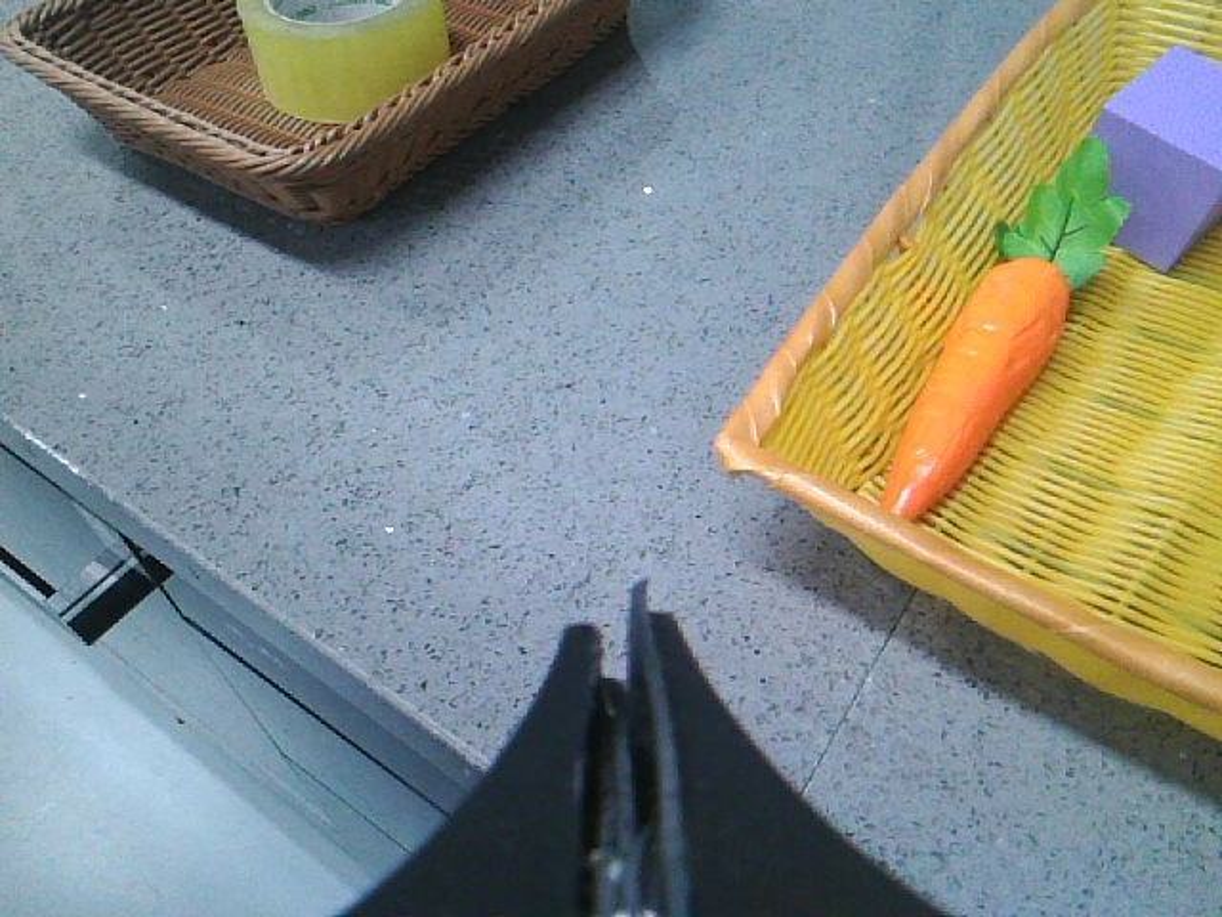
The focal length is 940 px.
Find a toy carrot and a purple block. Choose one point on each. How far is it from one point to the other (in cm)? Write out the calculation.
Toy carrot: at (984, 373), depth: about 35.3 cm
Purple block: at (1169, 125), depth: about 39.2 cm
Offset in the image plane: about 13.9 cm
Depth offset = 39.2 - 35.3 = 3.9 cm
Total distance = sqrt(offset in the image plane^2 + depth offset^2) = sqrt(13.9^2 + 3.9^2) = 14.4 cm
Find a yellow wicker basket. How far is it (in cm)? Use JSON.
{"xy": [860, 518], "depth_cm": 27.5}
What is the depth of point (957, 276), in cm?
40.3
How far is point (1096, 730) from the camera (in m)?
0.303
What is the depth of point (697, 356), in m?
0.418
